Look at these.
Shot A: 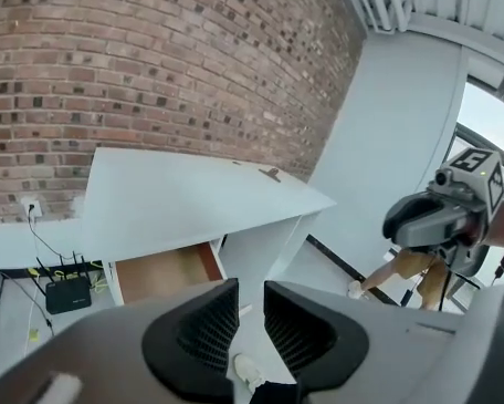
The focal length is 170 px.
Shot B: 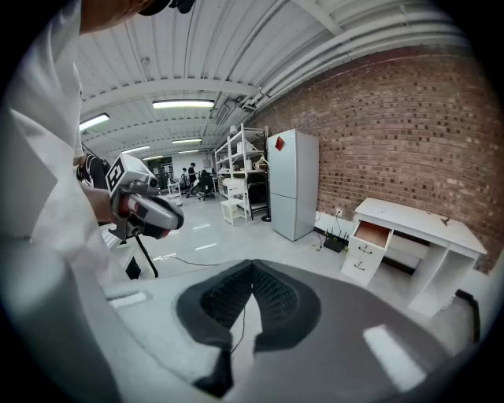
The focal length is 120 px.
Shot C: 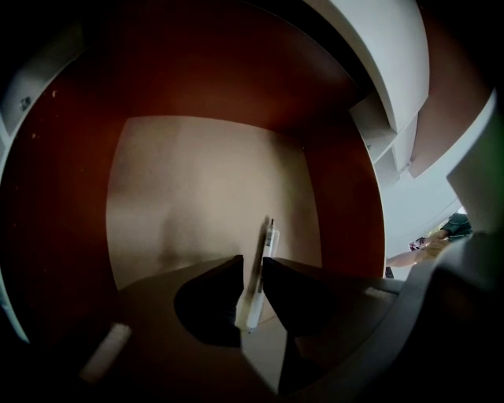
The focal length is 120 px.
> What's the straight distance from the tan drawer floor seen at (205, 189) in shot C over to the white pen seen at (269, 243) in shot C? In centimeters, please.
9.1
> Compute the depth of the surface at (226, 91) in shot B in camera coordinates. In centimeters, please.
173.5
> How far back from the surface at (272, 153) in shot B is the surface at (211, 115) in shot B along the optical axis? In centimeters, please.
154.8
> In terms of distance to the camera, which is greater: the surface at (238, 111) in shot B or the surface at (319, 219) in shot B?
surface at (238, 111) in shot B
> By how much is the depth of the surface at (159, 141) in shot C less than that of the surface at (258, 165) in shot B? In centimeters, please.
271.5
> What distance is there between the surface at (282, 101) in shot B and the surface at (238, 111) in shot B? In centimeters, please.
122.4
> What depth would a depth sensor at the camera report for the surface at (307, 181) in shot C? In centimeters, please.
18.4
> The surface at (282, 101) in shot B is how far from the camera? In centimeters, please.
193.4
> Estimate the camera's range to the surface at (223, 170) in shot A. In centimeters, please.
80.9
